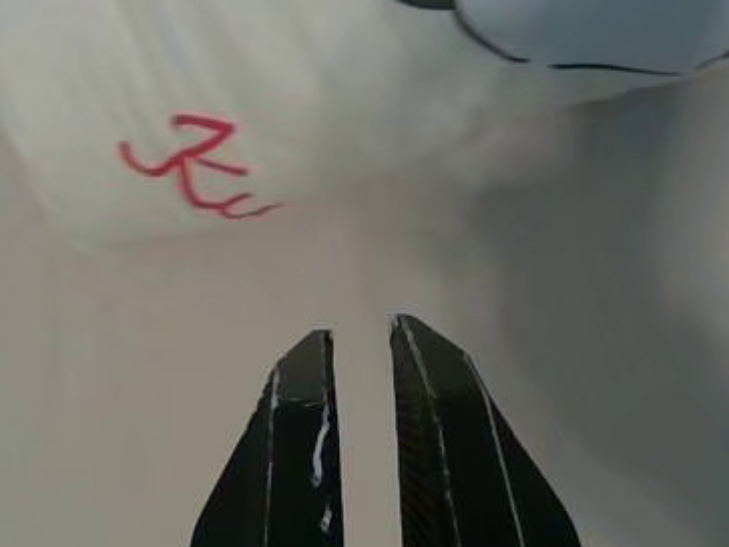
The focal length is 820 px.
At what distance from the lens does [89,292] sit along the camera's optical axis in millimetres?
345

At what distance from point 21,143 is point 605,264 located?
19.0 centimetres

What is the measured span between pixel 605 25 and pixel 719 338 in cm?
10.9

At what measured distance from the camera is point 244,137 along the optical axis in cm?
24.0

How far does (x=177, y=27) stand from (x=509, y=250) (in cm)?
12.9

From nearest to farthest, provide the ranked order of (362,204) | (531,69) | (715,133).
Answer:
(531,69), (715,133), (362,204)

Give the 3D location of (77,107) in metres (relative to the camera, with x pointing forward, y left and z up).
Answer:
(0.244, 0.088, 0.051)

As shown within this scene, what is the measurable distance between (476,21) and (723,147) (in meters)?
0.097

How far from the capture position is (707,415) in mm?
262

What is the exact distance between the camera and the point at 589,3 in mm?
198

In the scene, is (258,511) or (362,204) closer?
(258,511)

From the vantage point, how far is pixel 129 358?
0.338 metres

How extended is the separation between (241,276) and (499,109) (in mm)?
128

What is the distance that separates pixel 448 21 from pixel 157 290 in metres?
0.178

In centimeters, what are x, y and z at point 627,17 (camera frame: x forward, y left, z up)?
(20.1, -6.3, 6.2)

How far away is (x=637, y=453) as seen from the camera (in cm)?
26.9

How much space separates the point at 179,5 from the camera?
22.2 centimetres

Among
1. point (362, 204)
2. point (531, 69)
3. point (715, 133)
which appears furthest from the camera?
point (362, 204)

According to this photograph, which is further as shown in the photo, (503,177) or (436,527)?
(503,177)

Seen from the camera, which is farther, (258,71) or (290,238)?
(290,238)

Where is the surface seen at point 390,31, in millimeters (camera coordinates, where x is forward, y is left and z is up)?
(210, -7, 62)

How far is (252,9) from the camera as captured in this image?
0.710 feet

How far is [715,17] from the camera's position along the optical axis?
203 millimetres
